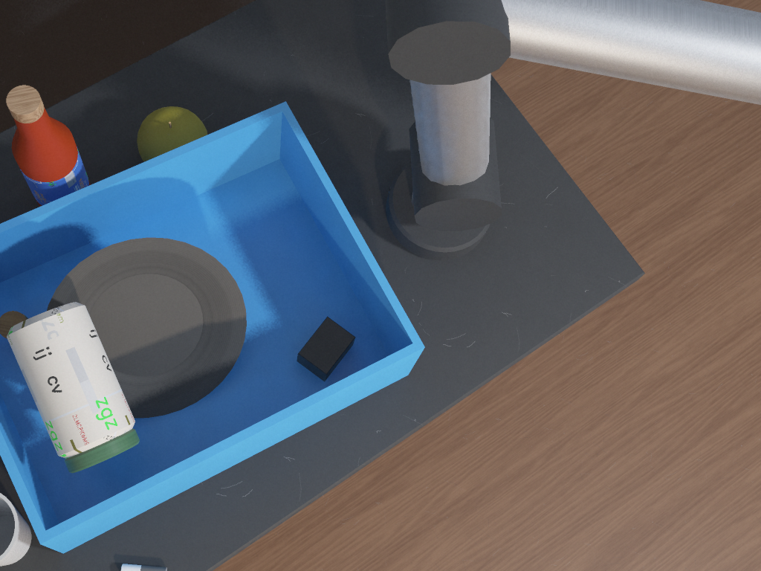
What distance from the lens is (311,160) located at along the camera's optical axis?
107.9cm

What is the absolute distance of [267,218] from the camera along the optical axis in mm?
1178

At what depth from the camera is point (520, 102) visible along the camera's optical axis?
2281 mm

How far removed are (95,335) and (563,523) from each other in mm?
1271

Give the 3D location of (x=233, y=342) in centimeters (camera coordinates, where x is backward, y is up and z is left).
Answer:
(-108.7, -5.9, 15.3)

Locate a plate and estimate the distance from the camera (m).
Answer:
[160, 320], 1.061 m

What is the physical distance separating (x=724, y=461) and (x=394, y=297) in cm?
128.1

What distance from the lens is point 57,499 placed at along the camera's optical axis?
1058mm

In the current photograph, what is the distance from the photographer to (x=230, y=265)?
3.793ft

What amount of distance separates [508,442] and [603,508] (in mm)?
221

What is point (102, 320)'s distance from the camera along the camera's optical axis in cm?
104.1

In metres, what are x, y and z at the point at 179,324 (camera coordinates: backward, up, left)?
(-1.070, -0.040, 0.206)

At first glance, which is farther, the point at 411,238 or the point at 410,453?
the point at 410,453

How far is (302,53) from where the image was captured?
125.3cm

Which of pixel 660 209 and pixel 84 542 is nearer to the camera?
pixel 84 542

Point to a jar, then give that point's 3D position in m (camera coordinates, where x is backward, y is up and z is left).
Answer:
(73,386), at (-0.940, -0.091, 0.277)

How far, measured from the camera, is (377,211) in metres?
1.200

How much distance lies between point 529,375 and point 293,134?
1.121m

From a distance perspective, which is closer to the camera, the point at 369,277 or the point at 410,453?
the point at 369,277
